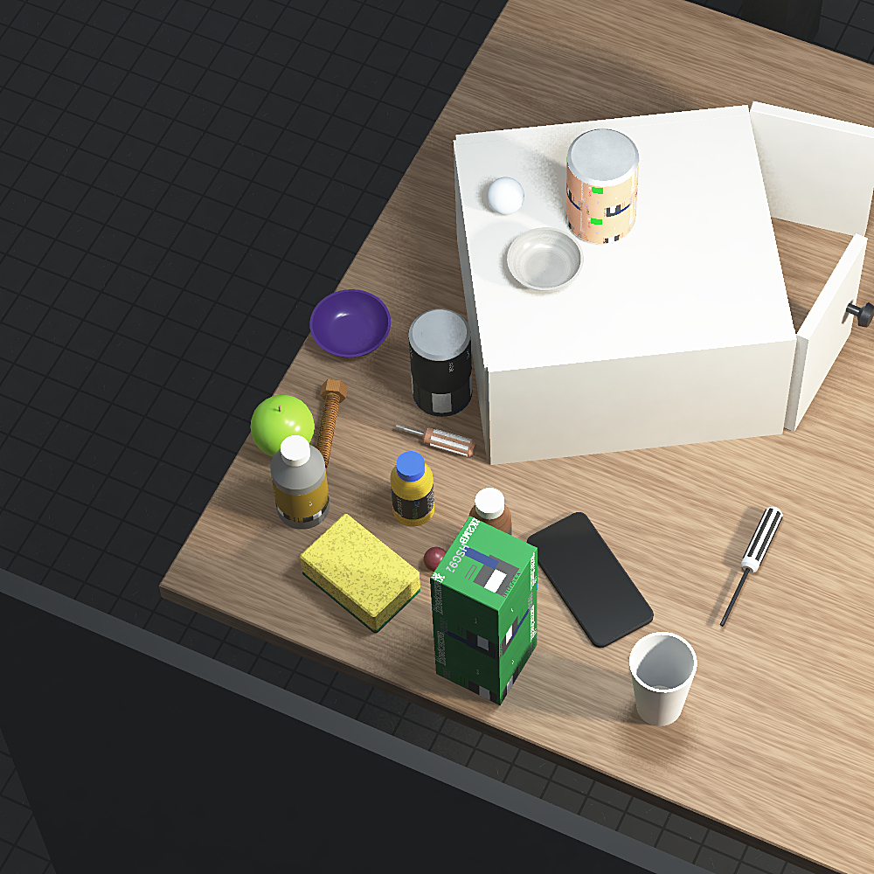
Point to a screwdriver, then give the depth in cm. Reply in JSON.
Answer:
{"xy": [757, 549], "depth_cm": 290.3}

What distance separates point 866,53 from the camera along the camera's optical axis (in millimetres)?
4432

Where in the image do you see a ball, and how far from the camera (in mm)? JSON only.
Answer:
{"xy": [505, 196], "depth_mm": 2899}

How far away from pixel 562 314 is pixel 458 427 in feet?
0.717

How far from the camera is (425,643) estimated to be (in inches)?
113.30

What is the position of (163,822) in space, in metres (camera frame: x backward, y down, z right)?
(-2.686, 0.376, -0.267)

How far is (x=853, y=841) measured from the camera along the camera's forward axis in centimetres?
275.0

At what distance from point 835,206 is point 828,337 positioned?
0.218 m

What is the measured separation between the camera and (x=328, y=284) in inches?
166.52

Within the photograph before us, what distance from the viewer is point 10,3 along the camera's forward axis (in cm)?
453.8

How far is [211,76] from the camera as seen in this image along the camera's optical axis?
4.447 meters

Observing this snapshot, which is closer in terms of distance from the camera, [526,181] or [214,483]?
[526,181]

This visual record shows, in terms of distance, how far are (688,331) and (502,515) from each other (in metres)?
0.269

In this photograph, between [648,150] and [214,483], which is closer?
[648,150]

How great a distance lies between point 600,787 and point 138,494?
81.5 centimetres

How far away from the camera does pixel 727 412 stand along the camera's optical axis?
2.946 m

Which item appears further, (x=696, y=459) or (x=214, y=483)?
(x=214, y=483)

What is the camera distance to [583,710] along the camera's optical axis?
2.833 meters

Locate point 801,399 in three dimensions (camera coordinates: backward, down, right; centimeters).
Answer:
(-294.8, -4.0, 38.9)
